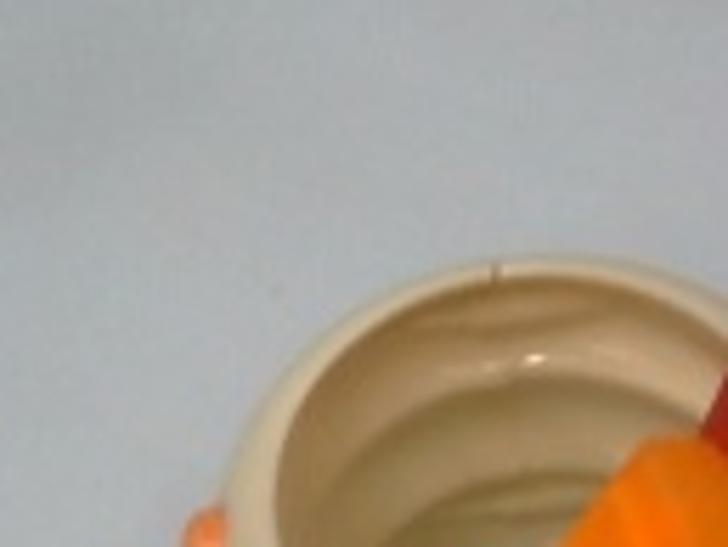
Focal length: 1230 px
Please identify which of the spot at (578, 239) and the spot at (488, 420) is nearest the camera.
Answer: spot at (488, 420)
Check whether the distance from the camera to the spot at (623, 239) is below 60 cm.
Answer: Yes
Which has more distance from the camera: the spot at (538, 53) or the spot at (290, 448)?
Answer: spot at (538, 53)
